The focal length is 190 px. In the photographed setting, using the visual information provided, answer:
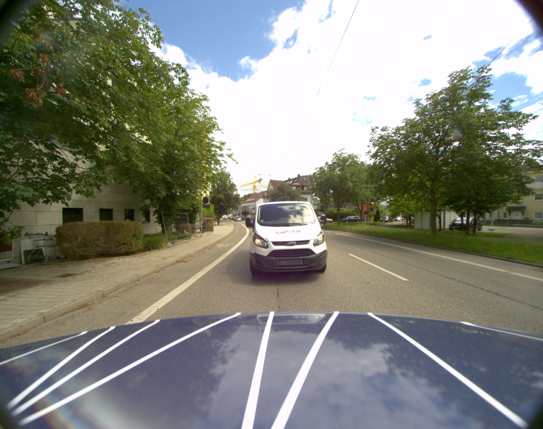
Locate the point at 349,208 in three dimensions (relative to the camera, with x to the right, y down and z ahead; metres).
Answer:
(18.19, -1.94, 45.07)

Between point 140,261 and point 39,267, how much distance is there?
9.86 feet

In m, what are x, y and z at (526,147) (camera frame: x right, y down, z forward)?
(11.34, -3.06, 8.52)

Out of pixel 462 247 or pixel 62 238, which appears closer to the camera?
pixel 62 238

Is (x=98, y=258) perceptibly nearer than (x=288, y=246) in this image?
No

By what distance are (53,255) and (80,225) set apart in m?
1.54

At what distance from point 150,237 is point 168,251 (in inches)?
93.1

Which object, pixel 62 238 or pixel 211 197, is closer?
pixel 62 238

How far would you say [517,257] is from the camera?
6.59 meters

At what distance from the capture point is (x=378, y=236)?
13.8 meters

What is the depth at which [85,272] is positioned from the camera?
6168 millimetres

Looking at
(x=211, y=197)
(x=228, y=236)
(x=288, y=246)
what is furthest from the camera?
(x=211, y=197)

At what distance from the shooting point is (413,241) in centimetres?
1073

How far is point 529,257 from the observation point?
656cm

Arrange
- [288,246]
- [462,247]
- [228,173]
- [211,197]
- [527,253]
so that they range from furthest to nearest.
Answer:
[211,197] → [228,173] → [462,247] → [527,253] → [288,246]

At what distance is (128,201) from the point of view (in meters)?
11.1

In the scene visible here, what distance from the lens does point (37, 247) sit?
6.85m

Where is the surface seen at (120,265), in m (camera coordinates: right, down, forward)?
(-5.63, 1.80, 7.06)

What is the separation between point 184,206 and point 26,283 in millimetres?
6573

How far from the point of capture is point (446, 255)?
7.97 meters

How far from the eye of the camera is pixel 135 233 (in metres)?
8.02

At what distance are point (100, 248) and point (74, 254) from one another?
717 millimetres

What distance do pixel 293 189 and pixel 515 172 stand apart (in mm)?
35634
